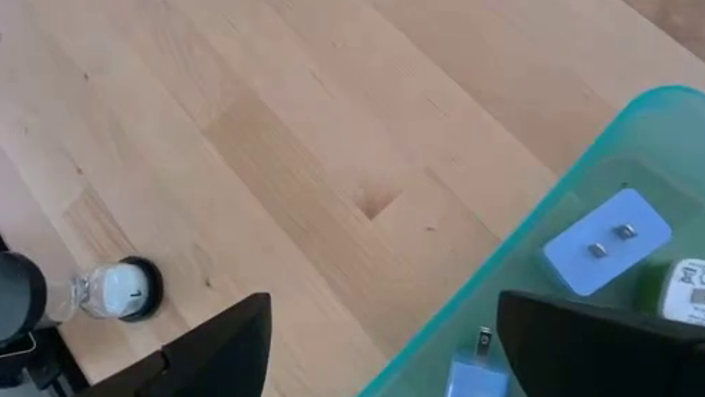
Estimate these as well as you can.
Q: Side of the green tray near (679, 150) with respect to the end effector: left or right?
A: Right
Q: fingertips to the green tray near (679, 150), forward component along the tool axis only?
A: 14.1 cm
